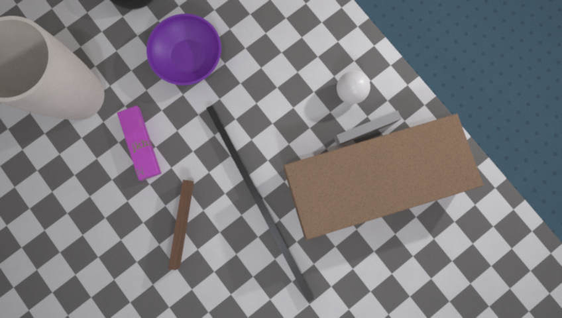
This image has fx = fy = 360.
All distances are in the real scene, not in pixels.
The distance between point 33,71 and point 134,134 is 5.1 in.
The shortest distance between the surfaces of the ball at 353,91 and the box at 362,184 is 2.0 in.
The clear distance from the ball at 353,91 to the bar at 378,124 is 1.0 in.
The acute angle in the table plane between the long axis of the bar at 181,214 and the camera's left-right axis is 82 degrees.
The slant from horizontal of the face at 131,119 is 0 degrees.
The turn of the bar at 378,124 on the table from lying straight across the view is 22 degrees.
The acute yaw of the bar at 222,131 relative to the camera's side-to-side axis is 62 degrees.
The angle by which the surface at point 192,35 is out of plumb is 58 degrees.
